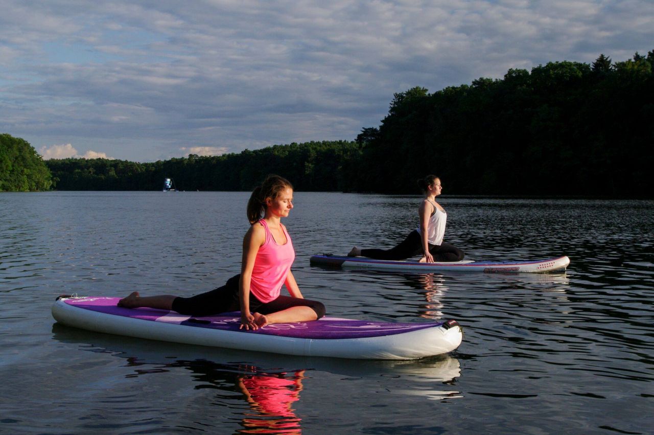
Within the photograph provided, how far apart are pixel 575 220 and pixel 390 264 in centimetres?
1891

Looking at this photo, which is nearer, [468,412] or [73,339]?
[468,412]

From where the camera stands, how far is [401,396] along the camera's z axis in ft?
17.6

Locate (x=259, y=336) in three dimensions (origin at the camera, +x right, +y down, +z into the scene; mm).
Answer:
(-684, 1212, 6477)

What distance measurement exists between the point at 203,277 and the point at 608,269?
8460 mm

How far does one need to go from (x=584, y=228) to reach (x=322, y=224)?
11302 mm

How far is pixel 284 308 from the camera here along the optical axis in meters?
6.76

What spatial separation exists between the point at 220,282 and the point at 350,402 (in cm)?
688

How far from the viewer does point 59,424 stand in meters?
4.70

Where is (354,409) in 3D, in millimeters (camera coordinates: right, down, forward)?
(219, 1509, 5012)

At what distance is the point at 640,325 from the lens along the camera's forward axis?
8008 mm

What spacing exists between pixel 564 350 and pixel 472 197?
65.7m

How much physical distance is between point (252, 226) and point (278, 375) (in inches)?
56.7

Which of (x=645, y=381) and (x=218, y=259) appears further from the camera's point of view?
(x=218, y=259)

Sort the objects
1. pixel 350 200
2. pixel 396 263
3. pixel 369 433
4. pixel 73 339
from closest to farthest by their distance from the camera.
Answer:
pixel 369 433 → pixel 73 339 → pixel 396 263 → pixel 350 200

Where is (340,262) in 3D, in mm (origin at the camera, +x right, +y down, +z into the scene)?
(285, 984, 13930)

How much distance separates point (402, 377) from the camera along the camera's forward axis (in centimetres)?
590

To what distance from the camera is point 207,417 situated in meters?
4.86

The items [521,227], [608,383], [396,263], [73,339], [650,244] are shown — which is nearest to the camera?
[608,383]

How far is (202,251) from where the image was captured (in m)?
17.3

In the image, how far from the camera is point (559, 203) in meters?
49.3

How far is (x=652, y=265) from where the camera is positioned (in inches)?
554
